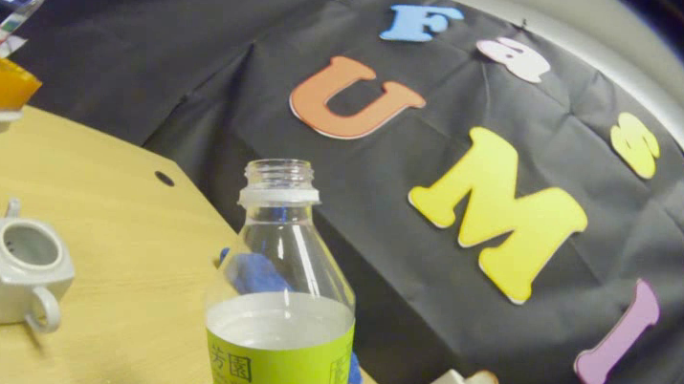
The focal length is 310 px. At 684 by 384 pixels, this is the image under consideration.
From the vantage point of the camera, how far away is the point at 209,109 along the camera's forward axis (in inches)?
34.28

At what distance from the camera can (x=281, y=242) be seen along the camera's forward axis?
108 millimetres

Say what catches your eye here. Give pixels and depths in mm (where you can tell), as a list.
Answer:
- bottle (280, 325): 92 mm
- open teapot (22, 271)

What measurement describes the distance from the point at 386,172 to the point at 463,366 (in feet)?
1.654

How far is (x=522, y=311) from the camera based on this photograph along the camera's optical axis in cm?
51.9

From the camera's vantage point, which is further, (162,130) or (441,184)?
(162,130)

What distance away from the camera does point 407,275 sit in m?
0.593

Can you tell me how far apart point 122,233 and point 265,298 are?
0.366 meters

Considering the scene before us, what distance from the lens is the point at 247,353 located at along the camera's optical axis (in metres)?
0.085

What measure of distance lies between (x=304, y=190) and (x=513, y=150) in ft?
2.445

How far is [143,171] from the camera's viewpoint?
0.605 m

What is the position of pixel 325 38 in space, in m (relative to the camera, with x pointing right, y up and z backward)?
(-0.027, 0.626, -0.966)

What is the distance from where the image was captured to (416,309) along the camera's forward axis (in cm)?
55.8

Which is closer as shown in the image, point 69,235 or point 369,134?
point 69,235

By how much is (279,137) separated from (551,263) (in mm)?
744

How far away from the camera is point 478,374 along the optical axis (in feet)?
1.355

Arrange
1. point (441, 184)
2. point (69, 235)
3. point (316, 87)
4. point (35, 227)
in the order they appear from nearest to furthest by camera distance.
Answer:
point (35, 227) → point (69, 235) → point (441, 184) → point (316, 87)

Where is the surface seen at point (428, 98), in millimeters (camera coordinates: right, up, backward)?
(245, 302, -803)
